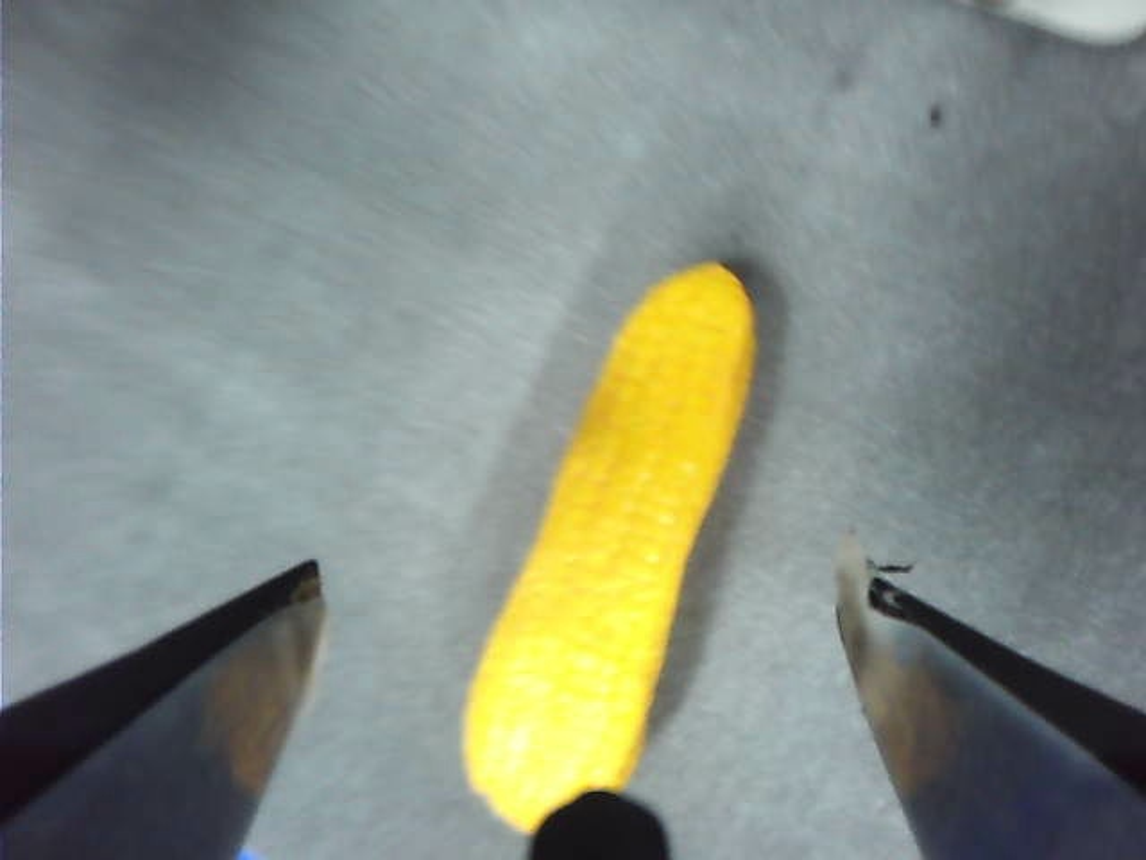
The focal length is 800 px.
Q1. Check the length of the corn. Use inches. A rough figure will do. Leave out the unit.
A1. 5

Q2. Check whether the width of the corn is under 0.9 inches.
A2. no

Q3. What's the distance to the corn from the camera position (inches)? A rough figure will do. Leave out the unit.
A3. 7

